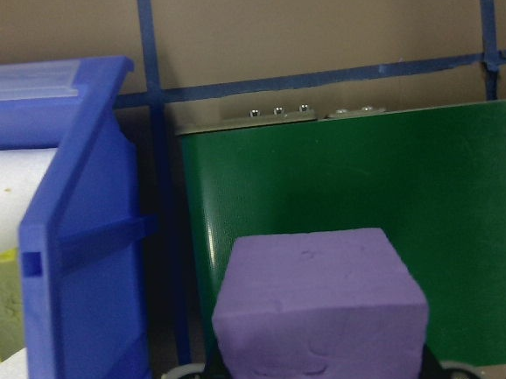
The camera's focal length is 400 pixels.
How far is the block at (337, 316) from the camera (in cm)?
11.6
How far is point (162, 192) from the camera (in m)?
0.28
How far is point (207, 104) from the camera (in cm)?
27.2
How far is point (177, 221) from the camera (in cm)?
27.9
